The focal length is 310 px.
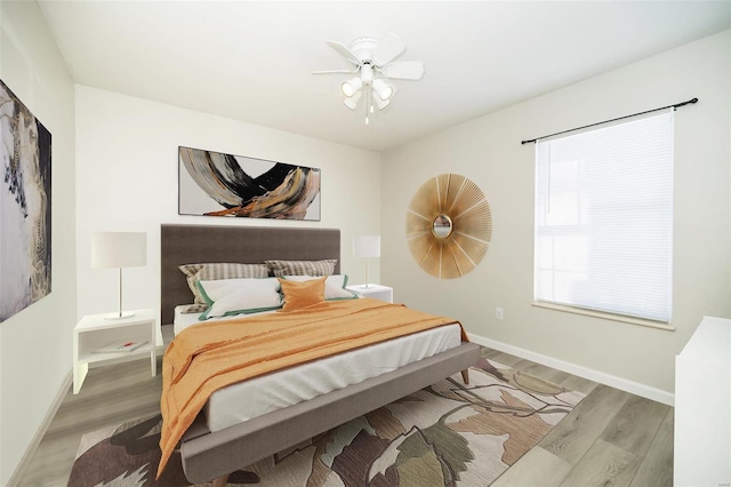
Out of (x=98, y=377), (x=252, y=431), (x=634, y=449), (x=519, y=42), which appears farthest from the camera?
(x=98, y=377)

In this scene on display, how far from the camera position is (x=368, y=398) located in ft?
6.06

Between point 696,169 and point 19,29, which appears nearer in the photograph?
point 19,29

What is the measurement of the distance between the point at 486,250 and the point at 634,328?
143 centimetres

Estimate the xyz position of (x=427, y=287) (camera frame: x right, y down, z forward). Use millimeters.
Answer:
(840, 593, 4219)

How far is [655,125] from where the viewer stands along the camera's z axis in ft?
7.95

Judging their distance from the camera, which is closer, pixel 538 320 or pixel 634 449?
pixel 634 449

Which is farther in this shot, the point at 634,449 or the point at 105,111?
the point at 105,111

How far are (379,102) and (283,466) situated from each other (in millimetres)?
2424

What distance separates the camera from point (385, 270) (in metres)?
4.87

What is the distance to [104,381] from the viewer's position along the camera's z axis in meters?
2.62

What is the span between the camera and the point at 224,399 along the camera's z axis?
1.44 meters

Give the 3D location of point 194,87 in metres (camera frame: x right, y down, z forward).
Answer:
(-1.55, -1.42, 2.85)

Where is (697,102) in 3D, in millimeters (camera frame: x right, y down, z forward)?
(2354, -1001, 2219)

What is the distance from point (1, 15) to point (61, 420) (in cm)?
233

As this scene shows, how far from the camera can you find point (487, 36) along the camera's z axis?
2.15m

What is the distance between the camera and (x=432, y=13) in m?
1.93

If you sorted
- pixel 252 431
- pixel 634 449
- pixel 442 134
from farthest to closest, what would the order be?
pixel 442 134 > pixel 634 449 > pixel 252 431

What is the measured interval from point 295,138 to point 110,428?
3.35m

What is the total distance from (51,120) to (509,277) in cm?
410

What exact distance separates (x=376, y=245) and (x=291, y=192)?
4.19ft

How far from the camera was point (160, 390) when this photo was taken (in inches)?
97.7

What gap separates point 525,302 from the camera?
10.6ft
